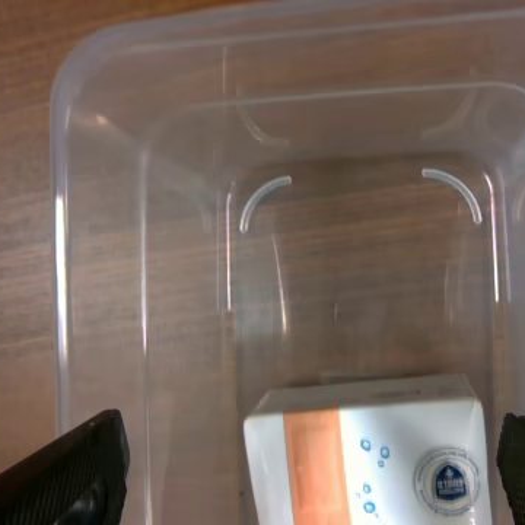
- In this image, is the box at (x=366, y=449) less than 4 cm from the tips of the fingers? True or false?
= false
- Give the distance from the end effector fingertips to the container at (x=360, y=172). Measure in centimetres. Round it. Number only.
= 13
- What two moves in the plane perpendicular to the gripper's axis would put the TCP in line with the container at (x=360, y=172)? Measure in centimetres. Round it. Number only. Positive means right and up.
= 1, 2
